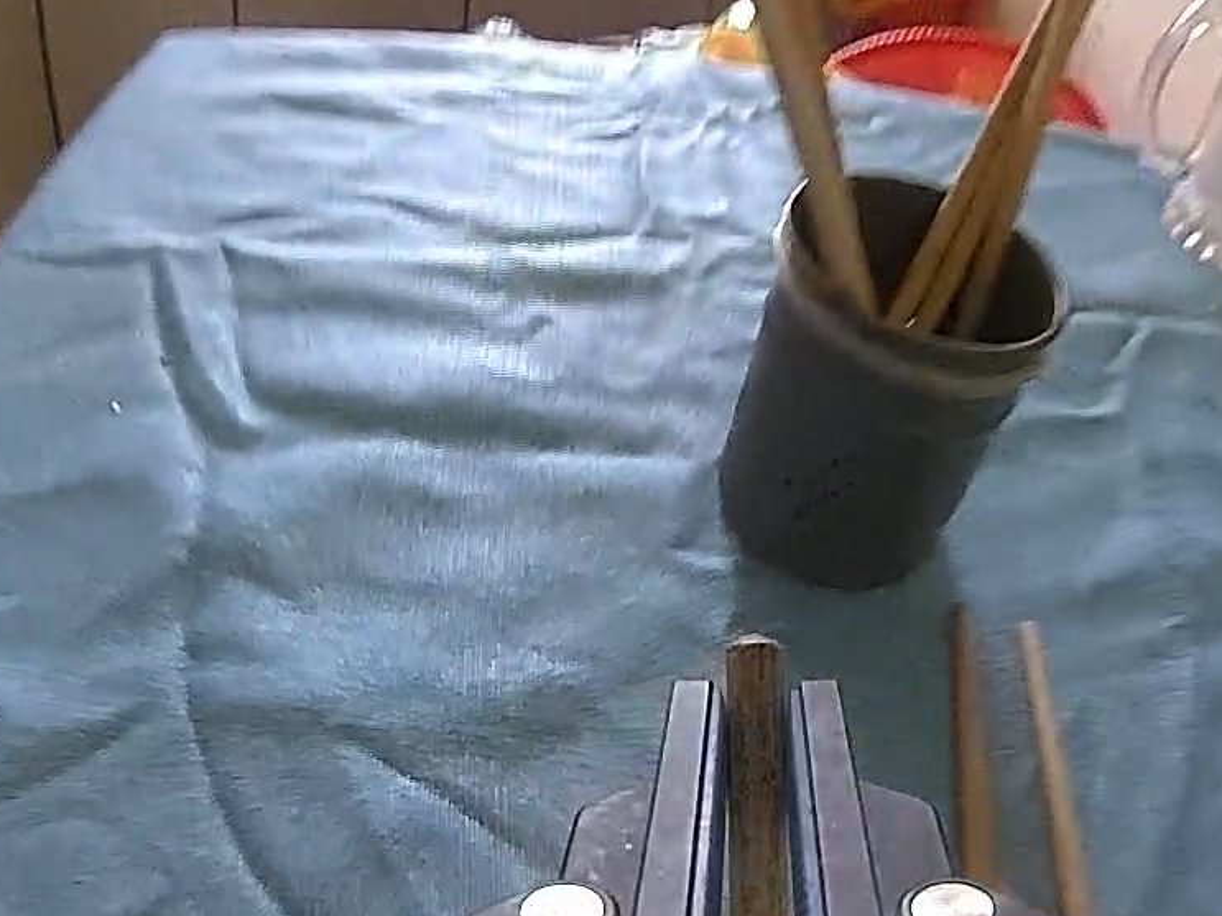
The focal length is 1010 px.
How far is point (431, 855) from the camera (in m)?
0.223
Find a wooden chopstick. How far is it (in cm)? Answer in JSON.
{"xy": [760, 857], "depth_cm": 12.0}
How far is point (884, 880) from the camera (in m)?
0.084
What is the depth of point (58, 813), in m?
0.198
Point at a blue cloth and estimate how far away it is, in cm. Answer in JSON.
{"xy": [275, 545], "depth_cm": 27.4}
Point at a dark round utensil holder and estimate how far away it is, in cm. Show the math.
Pixel: (860, 433)
Opposite edges: (749, 367), (997, 427)
Size in the image = √((997 − 749)² + (427 − 367)²) = 255 px
Real size ≈ 7.0 cm
Depth = focal length × real size ÷ size in the image = 1010 × 7.0 ÷ 255 = 27.7 cm
